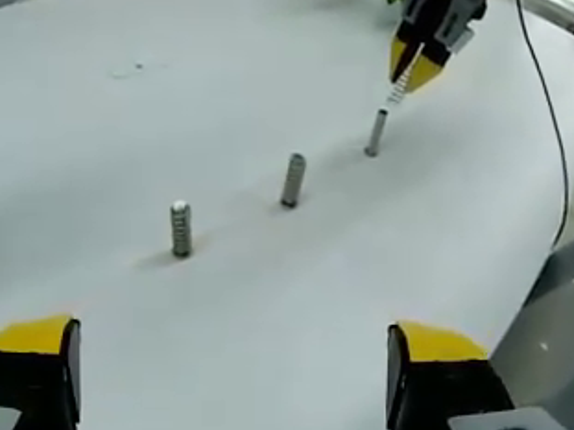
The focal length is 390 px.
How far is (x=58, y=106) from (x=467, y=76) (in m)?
0.720

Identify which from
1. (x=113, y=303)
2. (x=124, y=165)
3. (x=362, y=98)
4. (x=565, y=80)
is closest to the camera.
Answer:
(x=113, y=303)

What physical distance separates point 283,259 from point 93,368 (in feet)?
0.581

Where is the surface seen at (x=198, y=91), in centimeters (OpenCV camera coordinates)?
(-12.1, -16.8, 50.6)

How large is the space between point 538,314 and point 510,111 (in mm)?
398

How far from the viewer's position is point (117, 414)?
220 millimetres

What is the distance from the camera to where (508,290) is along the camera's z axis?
334mm

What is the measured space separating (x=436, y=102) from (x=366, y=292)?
391 mm

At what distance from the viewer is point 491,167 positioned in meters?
0.471

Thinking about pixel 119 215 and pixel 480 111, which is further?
pixel 480 111

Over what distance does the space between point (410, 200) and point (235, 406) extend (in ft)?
0.900

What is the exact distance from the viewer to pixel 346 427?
0.789 feet

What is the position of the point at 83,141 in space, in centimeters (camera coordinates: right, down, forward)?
(-23.4, -8.0, 40.2)

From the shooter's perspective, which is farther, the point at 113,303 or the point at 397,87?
the point at 397,87

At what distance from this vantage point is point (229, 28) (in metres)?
0.691

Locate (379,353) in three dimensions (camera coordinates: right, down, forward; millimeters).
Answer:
(72, 108, 283)

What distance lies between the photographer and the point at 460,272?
1.134 ft

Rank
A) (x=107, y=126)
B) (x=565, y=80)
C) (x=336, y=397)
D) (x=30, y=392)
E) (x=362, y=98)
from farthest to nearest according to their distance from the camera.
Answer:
(x=565, y=80), (x=362, y=98), (x=107, y=126), (x=336, y=397), (x=30, y=392)

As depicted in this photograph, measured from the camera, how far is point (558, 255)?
1.216 feet

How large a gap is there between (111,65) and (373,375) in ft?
1.823

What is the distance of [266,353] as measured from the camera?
27.3 cm

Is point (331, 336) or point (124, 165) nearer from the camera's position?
point (331, 336)

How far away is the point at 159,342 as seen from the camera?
26.4cm
